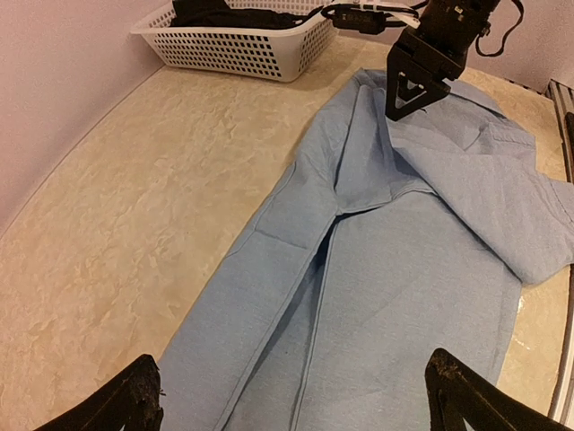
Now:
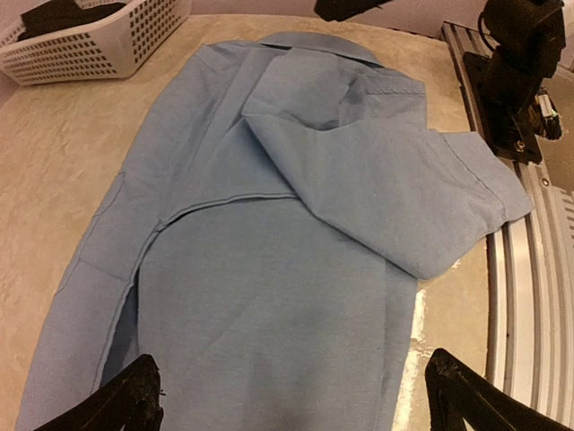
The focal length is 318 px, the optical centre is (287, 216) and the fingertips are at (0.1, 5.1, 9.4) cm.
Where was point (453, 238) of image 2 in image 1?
[551, 259]
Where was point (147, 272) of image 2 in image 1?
[335, 246]
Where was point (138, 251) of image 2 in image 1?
[325, 229]
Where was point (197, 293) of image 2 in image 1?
[374, 270]
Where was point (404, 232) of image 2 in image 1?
[522, 248]
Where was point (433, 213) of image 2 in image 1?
[542, 238]
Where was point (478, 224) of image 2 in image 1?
[567, 253]
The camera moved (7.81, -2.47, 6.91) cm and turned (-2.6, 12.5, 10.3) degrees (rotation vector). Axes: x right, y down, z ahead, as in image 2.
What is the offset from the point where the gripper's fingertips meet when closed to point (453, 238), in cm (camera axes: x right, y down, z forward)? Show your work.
Match in image 1: (551, 259)
Lens distortion: large, but it mostly cancels out here
Corrected for the turn = (551, 259) rotated by (2.6, -12.5, -10.3) degrees = (452, 204)
Shift in y = 204 - 238 = -34 px
Pixels from centre = 204 - 216 = -12 px
Depth = (focal length * move down - pixels from centre * move ahead) / shift = (318 * (-2.47) - (-12) * 6.91) / (-34) = (-785.46 - (-82.92)) / (-34) = -702.54 / (-34) = 20.7 cm
Right of the camera ~ 12.0 cm
Down from the camera ~ 1.6 cm
Offset = (right, down, depth) - fingertips = (12.0, 1.6, 20.7) - (0.1, 5.1, 9.4) = (11.9, -3.5, 11.3) cm
If I closed now, would that point be between the fingertips? no
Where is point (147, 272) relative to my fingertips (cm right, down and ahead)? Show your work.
Match in image 1: (335, 246)
Lens distortion: too large to triangulate
Estimated depth ~ 19.5 cm
Right of the camera ~ -9.3 cm
Down from the camera ~ 3.7 cm
Offset = (right, down, depth) - fingertips = (-9.3, 3.7, 19.5) - (0.1, 5.1, 9.4) = (-9.4, -1.4, 10.1) cm
If I closed now, would that point be between the fingertips? no
